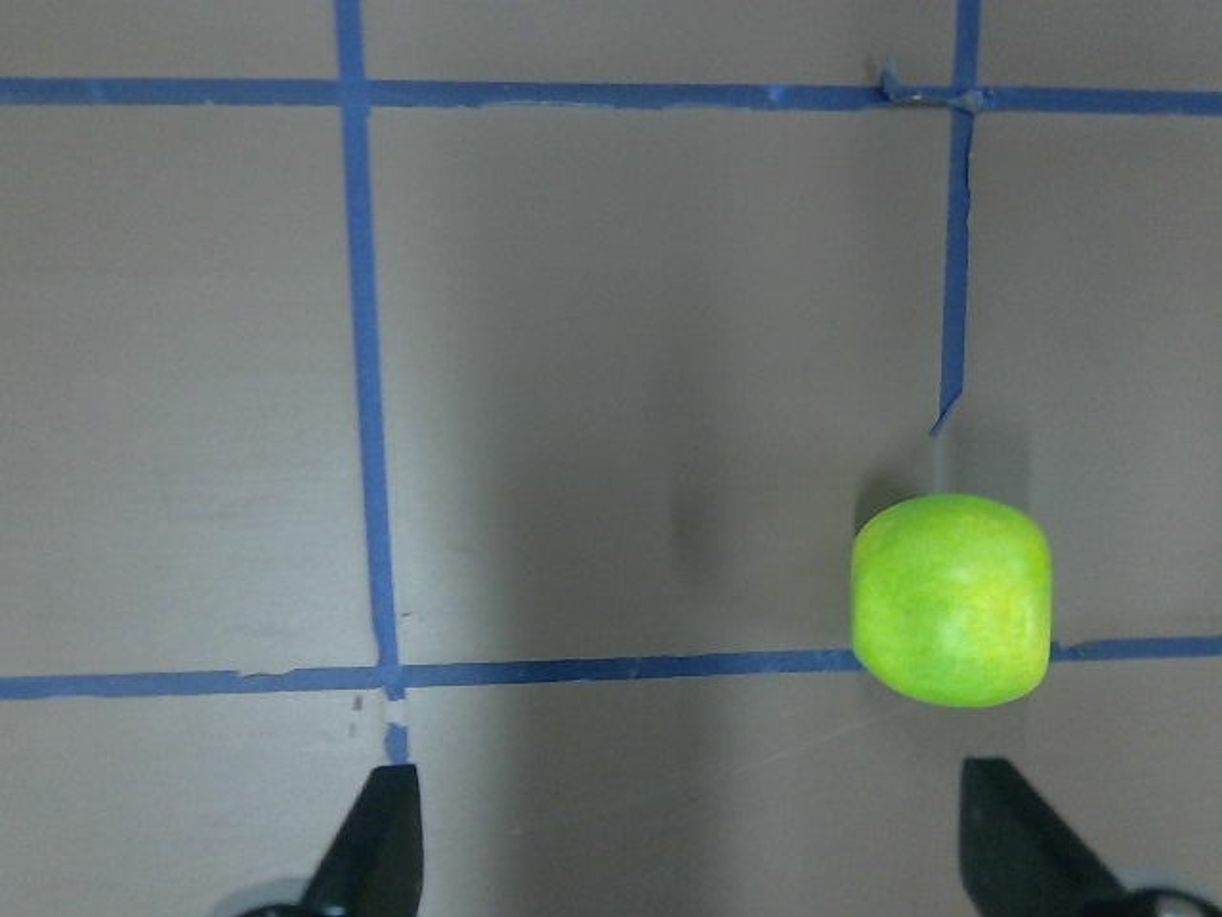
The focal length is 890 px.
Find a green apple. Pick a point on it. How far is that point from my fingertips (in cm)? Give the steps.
Where the fingertips would meet: at (684, 779), depth: about 16.0 cm
Green apple: at (951, 568), depth: about 32.0 cm
Ahead = object depth - fingertip depth = 32.0 - 16.0 = 16.0 cm
Right of the fingertips: about 10.9 cm
Down from the fingertips: about -1.9 cm
Straight-line distance = sqrt(ahead^2 + right^2 + down^2) = sqrt(16.0^2 + 10.9^2 + (-1.9)^2) = 19.5 cm
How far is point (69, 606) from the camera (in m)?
0.366
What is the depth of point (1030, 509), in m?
0.386
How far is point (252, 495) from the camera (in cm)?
36.5
